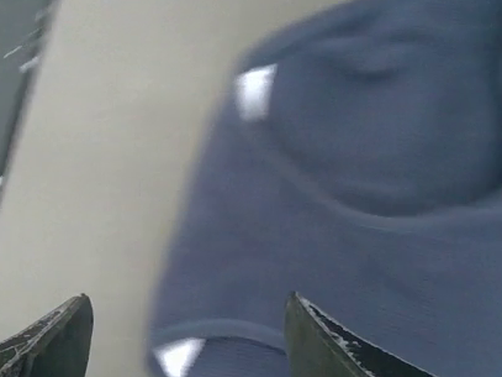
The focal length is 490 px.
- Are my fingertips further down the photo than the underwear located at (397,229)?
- Yes.
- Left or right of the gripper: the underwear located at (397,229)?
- Confirmed: right.
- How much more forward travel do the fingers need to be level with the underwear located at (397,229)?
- About 0.060 metres, forward only.
